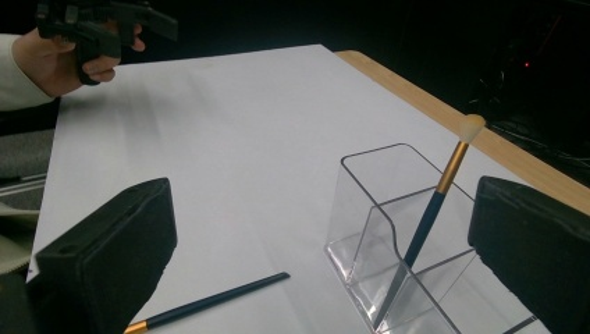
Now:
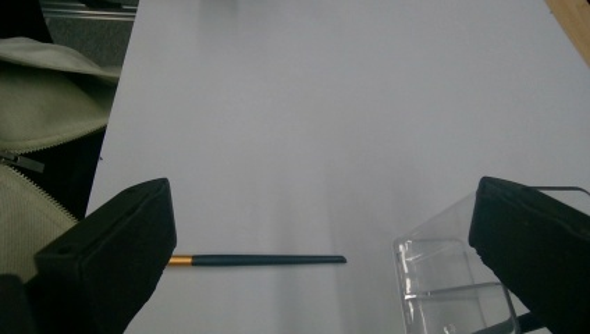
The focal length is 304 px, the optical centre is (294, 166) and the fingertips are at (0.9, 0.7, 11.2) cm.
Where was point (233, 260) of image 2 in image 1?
[186, 309]
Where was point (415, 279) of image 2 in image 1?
[349, 268]
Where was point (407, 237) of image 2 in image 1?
[329, 237]
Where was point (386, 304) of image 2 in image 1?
[333, 296]
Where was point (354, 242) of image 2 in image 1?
[291, 260]
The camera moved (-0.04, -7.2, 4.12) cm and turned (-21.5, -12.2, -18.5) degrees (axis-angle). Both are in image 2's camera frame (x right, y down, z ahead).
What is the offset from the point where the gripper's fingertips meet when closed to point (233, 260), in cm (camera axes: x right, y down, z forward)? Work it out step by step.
Match in image 1: (186, 309)
Lens distortion: small
With the camera's turn undone = (186, 309) rotated by (21.5, 12.2, 18.5) degrees = (243, 157)
Shift in y = 157 - 260 = -103 px
Pixels from centre = 157 - 166 = -9 px
Depth = (focal length · move down - pixels from centre · move ahead) / shift = (304 · (-7.2) - (-9) · 4.12) / (-103) = (-2188.8 - (-37.08)) / (-103) = -2151.72 / (-103) = 20.9 cm
Right of the camera = (x - centre x) · depth / focal length = (233 - 294) · 20.9 / 304 = -4.2 cm
Down from the camera = (y - centre y) · depth / focal length = (260 - 166) · 20.9 / 304 = 6.5 cm
Offset = (right, down, depth) - fingertips = (-4.2, 6.5, 20.9) - (0.9, 0.7, 11.2) = (-5.1, 5.8, 9.7) cm
Between the fingers? no
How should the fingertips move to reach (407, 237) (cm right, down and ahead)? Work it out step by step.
Match in image 1: (329, 237)
Lens distortion: small
With the camera's turn undone = (329, 237) rotated by (21.5, 12.2, 18.5) degrees = (389, 142)
Shift in y = 142 - 237 = -95 px
Pixels from centre = 142 - 166 = -24 px
Depth = (focal length · move down - pixels from centre · move ahead) / shift = (304 · (-7.2) - (-24) · 4.12) / (-95) = (-2188.8 - (-98.88)) / (-95) = -2089.92 / (-95) = 22.0 cm
Right of the camera = (x - centre x) · depth / focal length = (407 - 294) · 22.0 / 304 = 8.2 cm
Down from the camera = (y - centre y) · depth / focal length = (237 - 166) · 22.0 / 304 = 5.1 cm
Offset = (right, down, depth) - fingertips = (8.2, 5.1, 22.0) - (0.9, 0.7, 11.2) = (7.3, 4.4, 10.8) cm
Between the fingers? no
